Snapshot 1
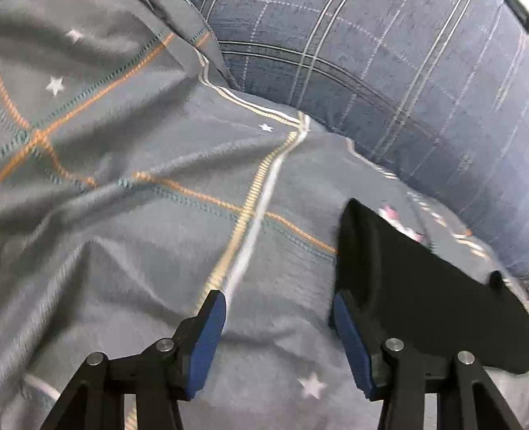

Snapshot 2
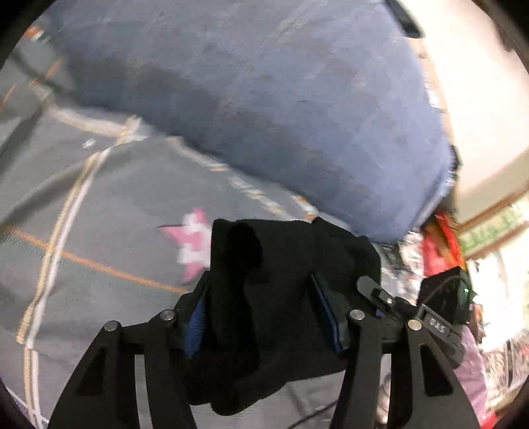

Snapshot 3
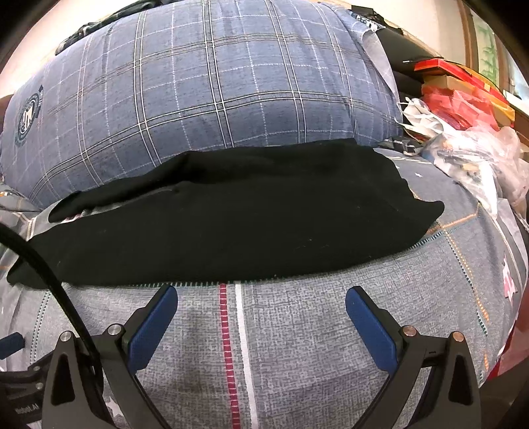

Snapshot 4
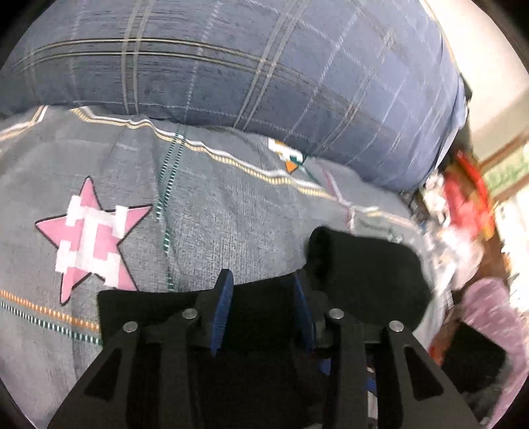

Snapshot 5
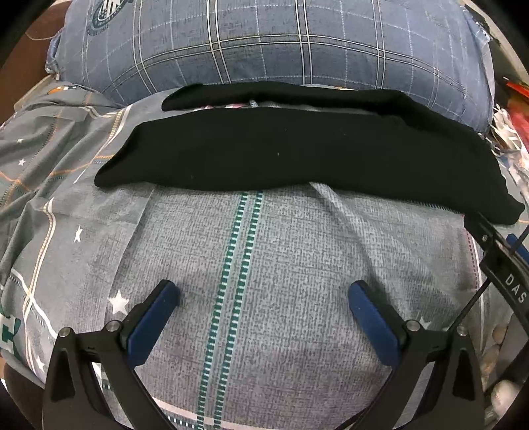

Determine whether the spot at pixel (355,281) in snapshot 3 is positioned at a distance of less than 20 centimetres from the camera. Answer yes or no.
yes

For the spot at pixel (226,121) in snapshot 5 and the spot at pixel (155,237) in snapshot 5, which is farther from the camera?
the spot at pixel (226,121) in snapshot 5

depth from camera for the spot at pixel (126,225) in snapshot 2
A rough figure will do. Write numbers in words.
seventeen centimetres

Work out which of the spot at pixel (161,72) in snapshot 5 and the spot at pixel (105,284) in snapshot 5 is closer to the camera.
the spot at pixel (105,284) in snapshot 5

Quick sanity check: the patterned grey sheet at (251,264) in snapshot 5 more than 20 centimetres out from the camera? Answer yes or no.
no

